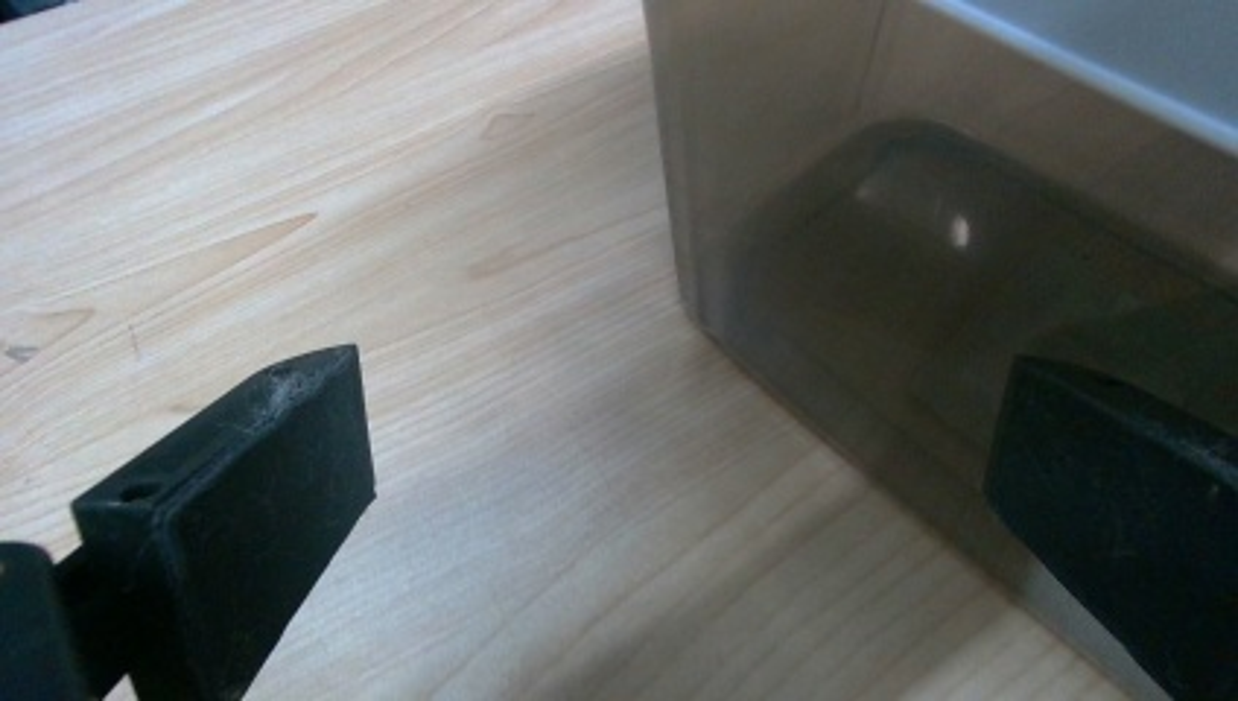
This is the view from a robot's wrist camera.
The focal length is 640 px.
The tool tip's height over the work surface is 52 mm.
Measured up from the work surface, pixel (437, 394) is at 0 mm.
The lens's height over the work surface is 153 mm.
